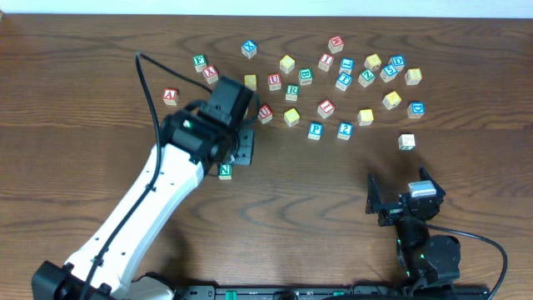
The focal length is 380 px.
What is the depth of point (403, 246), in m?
0.692
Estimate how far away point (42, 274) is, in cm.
38.7
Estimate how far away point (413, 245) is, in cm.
68.0
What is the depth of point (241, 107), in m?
0.567
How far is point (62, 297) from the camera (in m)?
0.433
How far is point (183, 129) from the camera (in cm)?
48.8
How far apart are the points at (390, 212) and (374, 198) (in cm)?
3.8
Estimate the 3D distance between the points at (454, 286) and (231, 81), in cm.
50.6
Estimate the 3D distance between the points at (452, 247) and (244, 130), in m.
0.386
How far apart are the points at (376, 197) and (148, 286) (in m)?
0.433
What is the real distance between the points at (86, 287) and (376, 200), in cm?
49.6
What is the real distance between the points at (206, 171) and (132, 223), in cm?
12.2
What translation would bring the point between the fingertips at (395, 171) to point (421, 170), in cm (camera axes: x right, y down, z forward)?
4.7, -0.3, -1.7
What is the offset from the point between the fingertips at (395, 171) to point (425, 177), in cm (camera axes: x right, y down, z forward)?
4.9, 1.1, -3.0
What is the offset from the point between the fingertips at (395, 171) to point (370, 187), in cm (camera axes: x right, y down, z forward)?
-5.1, 3.1, -0.4
